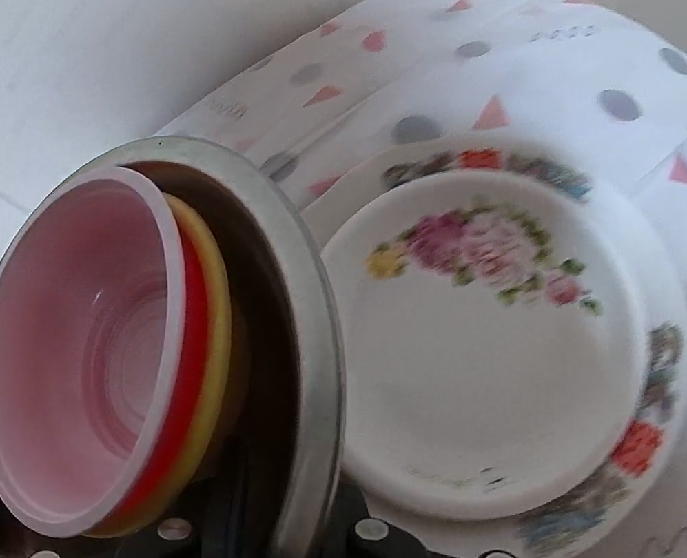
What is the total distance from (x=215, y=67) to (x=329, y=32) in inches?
5.05

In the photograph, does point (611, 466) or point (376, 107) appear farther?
point (376, 107)

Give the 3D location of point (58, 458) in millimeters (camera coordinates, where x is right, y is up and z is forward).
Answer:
(-109, -68, 127)

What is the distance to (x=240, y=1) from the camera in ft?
1.224

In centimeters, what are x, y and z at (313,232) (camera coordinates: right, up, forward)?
(-1.5, 2.4, 21.8)

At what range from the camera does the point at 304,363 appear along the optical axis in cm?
9.1

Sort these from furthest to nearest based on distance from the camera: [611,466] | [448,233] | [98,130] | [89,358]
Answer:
[98,130], [448,233], [89,358], [611,466]

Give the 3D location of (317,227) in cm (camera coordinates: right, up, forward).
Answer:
(-1.3, 2.6, 21.8)

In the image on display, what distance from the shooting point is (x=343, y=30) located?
1.238 feet

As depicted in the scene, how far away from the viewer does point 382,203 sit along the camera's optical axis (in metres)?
0.212

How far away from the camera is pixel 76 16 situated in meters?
0.290

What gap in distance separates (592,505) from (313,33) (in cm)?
45.0

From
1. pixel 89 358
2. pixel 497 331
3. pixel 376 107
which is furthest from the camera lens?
pixel 376 107

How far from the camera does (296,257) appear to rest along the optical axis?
0.103 metres

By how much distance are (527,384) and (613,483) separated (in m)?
0.058

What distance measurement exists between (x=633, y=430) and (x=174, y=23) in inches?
18.81

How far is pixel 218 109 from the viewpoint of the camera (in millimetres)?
382

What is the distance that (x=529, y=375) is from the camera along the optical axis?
168mm

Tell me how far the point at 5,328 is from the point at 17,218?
35.0 cm

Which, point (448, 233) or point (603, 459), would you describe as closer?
point (603, 459)

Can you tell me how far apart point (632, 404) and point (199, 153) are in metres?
0.181

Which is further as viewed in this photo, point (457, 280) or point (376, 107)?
point (376, 107)

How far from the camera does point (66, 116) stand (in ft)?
1.151
